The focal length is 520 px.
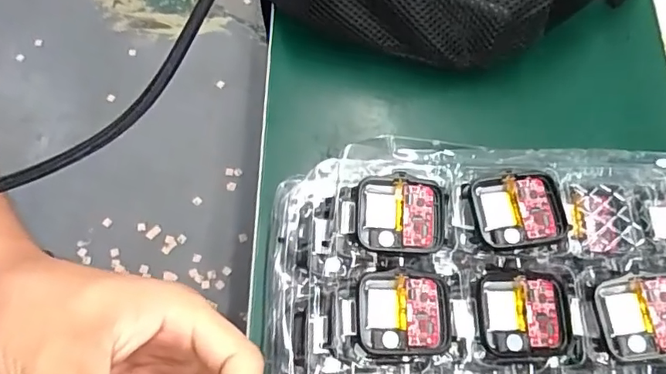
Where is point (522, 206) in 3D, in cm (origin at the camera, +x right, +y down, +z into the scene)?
(9.2, 1.0, 25.3)

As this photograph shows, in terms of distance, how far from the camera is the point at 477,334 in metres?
0.239

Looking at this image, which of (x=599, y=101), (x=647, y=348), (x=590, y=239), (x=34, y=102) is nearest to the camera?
(x=647, y=348)

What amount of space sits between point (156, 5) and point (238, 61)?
263 mm

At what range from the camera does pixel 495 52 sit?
1.140 ft

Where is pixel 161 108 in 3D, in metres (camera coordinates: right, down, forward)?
(-0.388, -0.177, 1.173)

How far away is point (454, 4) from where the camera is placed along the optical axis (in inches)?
12.90

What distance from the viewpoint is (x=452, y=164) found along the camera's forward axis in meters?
0.265

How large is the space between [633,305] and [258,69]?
102.0 cm

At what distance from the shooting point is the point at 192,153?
44.44 inches

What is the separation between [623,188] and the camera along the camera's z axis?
10.70 inches

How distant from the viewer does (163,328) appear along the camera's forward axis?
0.711 feet

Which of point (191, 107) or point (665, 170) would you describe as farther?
point (191, 107)

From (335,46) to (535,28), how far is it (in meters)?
0.133

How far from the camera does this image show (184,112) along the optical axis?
1166mm

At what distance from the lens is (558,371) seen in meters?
0.243

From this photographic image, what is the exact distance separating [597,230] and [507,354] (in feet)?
0.268

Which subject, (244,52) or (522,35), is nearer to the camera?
(522,35)

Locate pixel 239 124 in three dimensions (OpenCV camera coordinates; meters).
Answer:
(-0.204, -0.137, 1.130)

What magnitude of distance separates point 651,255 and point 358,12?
0.735ft

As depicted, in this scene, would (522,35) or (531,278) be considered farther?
(522,35)

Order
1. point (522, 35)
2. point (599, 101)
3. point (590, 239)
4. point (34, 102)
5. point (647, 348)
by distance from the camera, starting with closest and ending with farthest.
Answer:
1. point (647, 348)
2. point (590, 239)
3. point (522, 35)
4. point (599, 101)
5. point (34, 102)

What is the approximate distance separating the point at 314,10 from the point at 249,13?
36.10 inches
